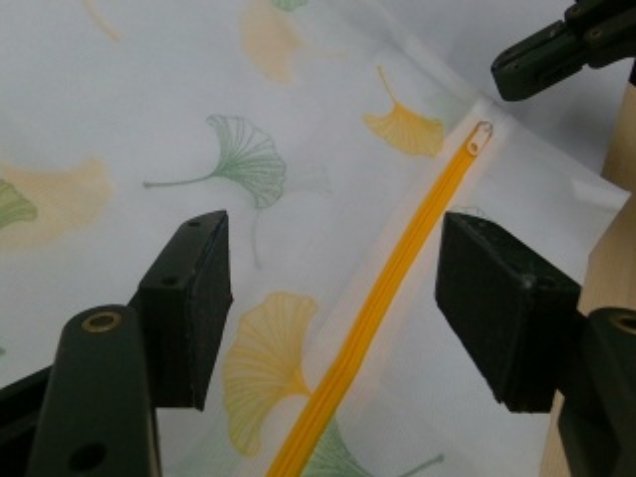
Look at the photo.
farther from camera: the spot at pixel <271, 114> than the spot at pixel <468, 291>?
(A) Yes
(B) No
A
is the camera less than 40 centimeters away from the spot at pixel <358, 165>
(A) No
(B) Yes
B
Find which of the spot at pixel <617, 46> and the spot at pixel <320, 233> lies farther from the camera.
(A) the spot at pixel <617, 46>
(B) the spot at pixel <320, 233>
A
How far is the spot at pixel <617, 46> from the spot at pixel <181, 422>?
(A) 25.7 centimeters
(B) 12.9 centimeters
A
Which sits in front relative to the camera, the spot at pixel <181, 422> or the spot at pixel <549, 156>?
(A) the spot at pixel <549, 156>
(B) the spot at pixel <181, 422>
B
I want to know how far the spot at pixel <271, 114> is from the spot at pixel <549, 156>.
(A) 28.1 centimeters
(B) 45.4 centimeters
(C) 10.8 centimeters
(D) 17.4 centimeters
D
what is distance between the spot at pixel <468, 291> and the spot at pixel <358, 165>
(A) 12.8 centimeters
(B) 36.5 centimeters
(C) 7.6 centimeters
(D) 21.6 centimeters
A
